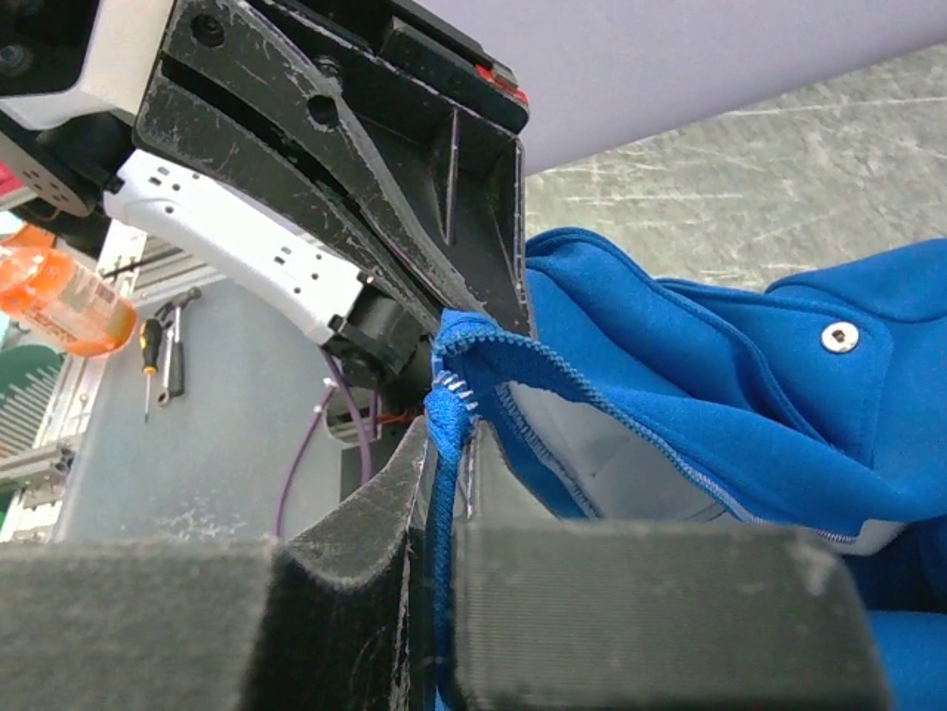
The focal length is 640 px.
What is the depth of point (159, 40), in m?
0.17
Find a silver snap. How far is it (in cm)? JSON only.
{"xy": [841, 336], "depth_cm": 26.0}
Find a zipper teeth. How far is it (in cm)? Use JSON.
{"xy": [453, 348], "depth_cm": 14.3}
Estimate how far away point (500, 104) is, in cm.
19.9
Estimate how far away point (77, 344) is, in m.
0.84
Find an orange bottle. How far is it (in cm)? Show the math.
Position in the image: (52, 295)
Edge pixels: (37, 330), (78, 264)
Span in the image = sqrt((78 - 37)**2 + (330 - 264)**2) = 78 px
Physical span ~ 9.7 cm
Depth = focal length * physical span / span in the image = 640 * 9.7 / 78 = 79.6 cm
